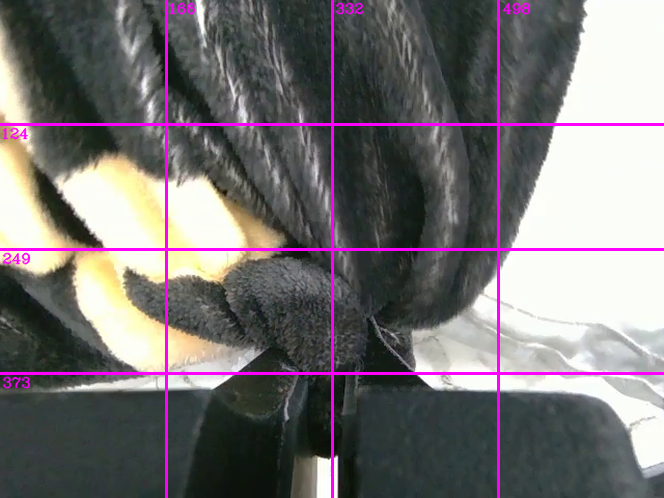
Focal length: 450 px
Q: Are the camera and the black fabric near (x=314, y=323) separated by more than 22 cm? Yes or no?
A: No
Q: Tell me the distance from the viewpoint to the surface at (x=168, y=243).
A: The depth of the surface at (x=168, y=243) is 10.1 cm.
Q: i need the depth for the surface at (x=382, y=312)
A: The estimated depth of the surface at (x=382, y=312) from the camera is 11.3 cm.
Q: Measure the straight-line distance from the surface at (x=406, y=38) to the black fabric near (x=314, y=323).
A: The distance from the surface at (x=406, y=38) to the black fabric near (x=314, y=323) is 5.9 cm.
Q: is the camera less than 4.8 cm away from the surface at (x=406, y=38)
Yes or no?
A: No
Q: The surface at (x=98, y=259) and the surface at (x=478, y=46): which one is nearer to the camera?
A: Of the surface at (x=98, y=259) and the surface at (x=478, y=46), the lower depth value goes to the surface at (x=478, y=46).
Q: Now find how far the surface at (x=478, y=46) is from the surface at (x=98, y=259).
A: The direct distance between the surface at (x=98, y=259) and the surface at (x=478, y=46) works out to 10.3 cm.
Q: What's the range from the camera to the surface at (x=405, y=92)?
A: The depth of the surface at (x=405, y=92) is 8.8 cm.
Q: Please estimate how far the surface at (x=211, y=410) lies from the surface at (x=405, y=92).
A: The estimated distance from the surface at (x=405, y=92) to the surface at (x=211, y=410) is 7.3 cm.
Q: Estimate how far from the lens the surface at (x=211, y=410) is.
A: Relative to the camera, the surface at (x=211, y=410) sits at a depth of 3.4 cm.
